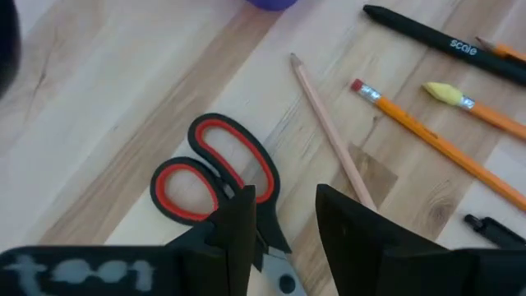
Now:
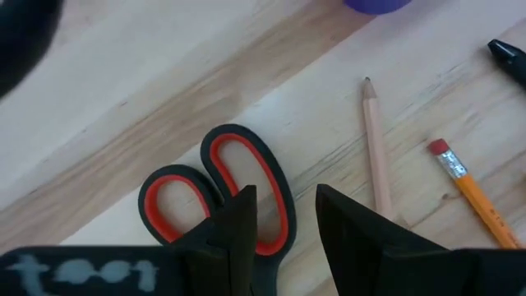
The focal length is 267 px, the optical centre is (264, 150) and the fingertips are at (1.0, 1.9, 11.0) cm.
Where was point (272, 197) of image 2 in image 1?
[255, 160]
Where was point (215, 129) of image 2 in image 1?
[195, 121]
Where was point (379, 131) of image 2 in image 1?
[313, 87]
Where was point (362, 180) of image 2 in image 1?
[314, 126]
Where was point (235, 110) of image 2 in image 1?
[205, 105]
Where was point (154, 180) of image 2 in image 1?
[159, 175]
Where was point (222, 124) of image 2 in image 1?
[198, 116]
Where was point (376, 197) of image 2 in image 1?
[328, 136]
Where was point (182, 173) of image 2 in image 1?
[180, 161]
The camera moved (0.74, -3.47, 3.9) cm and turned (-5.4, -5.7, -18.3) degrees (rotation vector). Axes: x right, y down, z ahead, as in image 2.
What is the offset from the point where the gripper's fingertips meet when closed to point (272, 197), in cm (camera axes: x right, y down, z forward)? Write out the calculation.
In image 1: (255, 160)
Lens distortion: small
Without the rotation = (255, 160) rotated by (5.4, 5.7, 18.3) degrees = (282, 136)
Disparity in y = 136 - 197 = -61 px
Pixels from centre = 136 - 150 = -14 px
Depth = (focal length * move down - pixels from centre * move ahead) / disparity = (267 * (-3.47) - (-14) * 3.9) / (-61) = (-926.49 - (-54.6)) / (-61) = -871.89 / (-61) = 14.3 cm
Right of the camera = (x - centre x) * depth / focal length = (272 - 264) * 14.3 / 267 = 0.4 cm
Down from the camera = (y - centre y) * depth / focal length = (197 - 150) * 14.3 / 267 = 2.5 cm
Offset = (right, down, depth) - fingertips = (0.4, 2.5, 14.3) - (1.0, 1.9, 11.0) = (-0.6, 0.6, 3.3) cm
Between the fingers? no
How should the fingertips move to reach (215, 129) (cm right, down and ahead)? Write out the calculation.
In image 1: (195, 121)
Lens distortion: small
Without the rotation = (195, 121) rotated by (5.4, 5.7, 18.3) degrees = (238, 80)
Disparity in y = 80 - 129 = -49 px
Pixels from centre = 80 - 150 = -70 px
Depth = (focal length * move down - pixels from centre * move ahead) / disparity = (267 * (-3.47) - (-70) * 3.9) / (-49) = (-926.49 - (-273)) / (-49) = -653.49 / (-49) = 13.3 cm
Right of the camera = (x - centre x) * depth / focal length = (215 - 264) * 13.3 / 267 = -2.4 cm
Down from the camera = (y - centre y) * depth / focal length = (129 - 150) * 13.3 / 267 = -1.0 cm
Offset = (right, down, depth) - fingertips = (-2.4, -1.0, 13.3) - (1.0, 1.9, 11.0) = (-3.4, -2.9, 2.3) cm
Between the fingers? no
